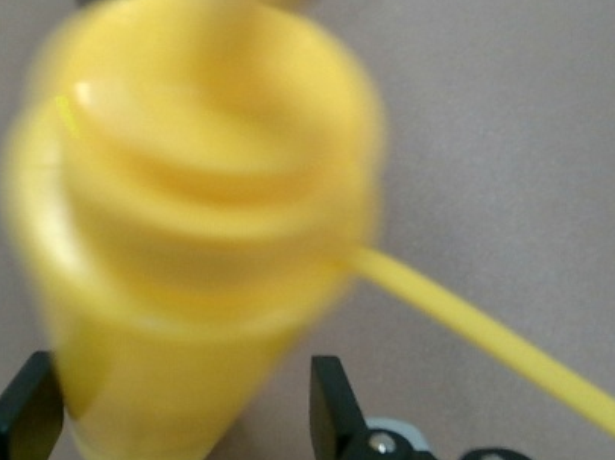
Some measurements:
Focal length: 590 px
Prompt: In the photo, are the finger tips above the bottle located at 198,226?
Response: No.

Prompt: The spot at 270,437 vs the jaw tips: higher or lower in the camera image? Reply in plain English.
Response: In the camera image, the spot at 270,437 appears lower than the jaw tips.

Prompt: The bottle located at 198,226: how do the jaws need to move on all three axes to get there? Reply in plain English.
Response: Looks like 0.1 inches to the right, 1.9 inches up and 1.0 inches back.

